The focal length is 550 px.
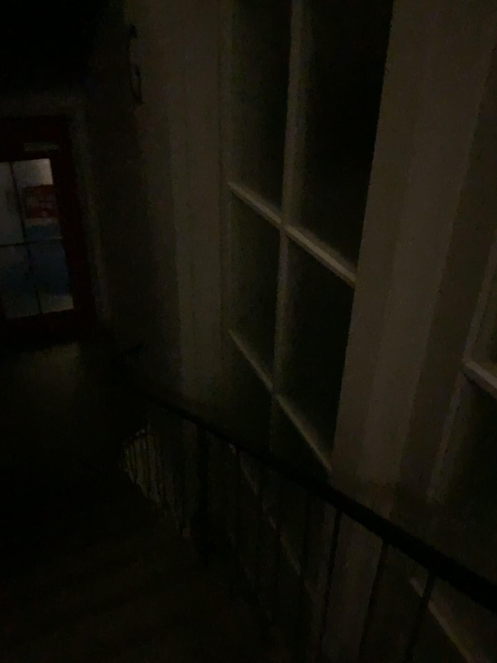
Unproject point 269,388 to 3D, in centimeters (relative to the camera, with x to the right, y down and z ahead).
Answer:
(11, 32, 274)

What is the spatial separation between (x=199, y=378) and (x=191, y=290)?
0.64m

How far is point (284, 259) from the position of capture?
2.30m

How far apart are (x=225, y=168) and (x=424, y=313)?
1.65m

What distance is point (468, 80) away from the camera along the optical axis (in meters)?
1.17

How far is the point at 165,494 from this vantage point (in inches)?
128

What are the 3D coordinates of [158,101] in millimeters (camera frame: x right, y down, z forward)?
(-427, -1064, 2625)

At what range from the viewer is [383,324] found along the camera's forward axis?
1.47m

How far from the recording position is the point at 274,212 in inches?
95.1

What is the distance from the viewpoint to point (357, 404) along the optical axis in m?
1.58

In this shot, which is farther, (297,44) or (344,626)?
(344,626)

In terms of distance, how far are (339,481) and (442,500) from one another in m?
0.33

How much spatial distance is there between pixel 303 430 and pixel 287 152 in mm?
1151

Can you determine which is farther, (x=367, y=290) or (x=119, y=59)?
(x=119, y=59)

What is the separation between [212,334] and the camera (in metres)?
3.29

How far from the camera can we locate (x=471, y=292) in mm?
1368

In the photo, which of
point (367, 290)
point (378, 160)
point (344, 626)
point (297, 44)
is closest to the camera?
point (378, 160)

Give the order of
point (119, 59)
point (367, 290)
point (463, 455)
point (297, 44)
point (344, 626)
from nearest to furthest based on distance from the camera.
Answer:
point (367, 290) → point (463, 455) → point (297, 44) → point (344, 626) → point (119, 59)

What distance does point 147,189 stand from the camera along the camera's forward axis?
3469 millimetres

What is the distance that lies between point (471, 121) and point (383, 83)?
22 centimetres

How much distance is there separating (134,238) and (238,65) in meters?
1.95

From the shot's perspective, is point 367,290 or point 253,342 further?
point 253,342

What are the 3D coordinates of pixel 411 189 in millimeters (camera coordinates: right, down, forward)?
(372, -306, 1246)
